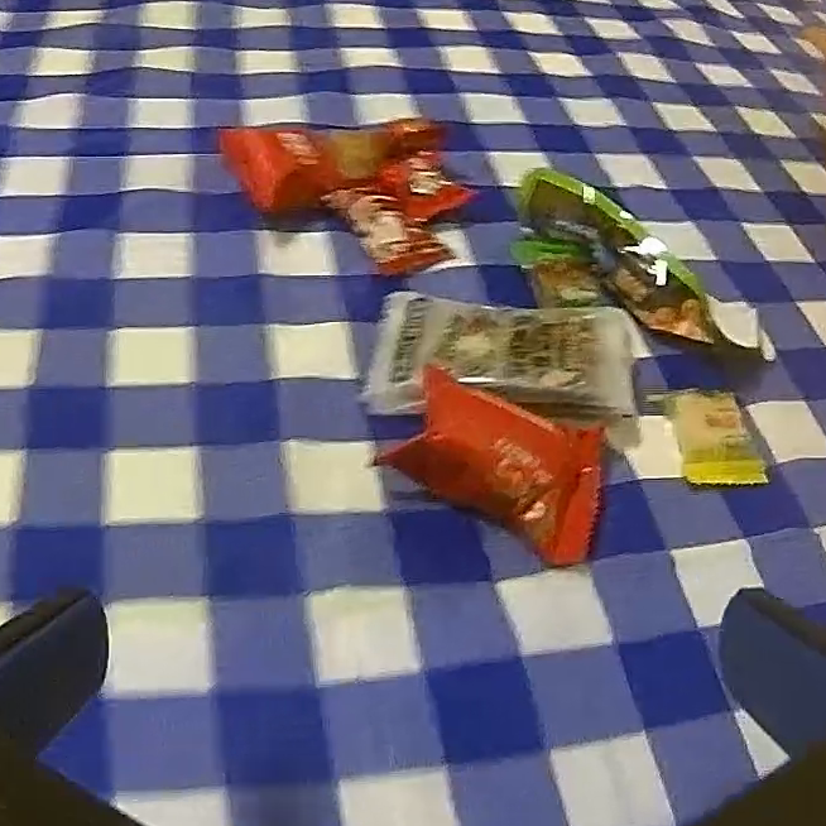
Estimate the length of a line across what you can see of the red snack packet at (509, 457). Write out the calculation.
Real span ≈ 5.9 cm
Edge pixels: (426, 409), (598, 509)
Apparent span = √((598 − 426)² + (509 − 409)²) = 199 px
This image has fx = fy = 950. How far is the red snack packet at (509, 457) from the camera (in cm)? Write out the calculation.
Distance from the camera = focal length × real span ÷ apparent span = 950 × 5.9 ÷ 199 = 28.2 cm
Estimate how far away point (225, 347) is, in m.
0.32
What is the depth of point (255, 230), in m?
0.36
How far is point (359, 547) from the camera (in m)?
0.26
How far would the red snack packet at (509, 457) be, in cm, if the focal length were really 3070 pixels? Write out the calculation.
Distance from the camera = focal length × real span ÷ apparent span = 3070 × 5.9 ÷ 199 = 91.0 cm
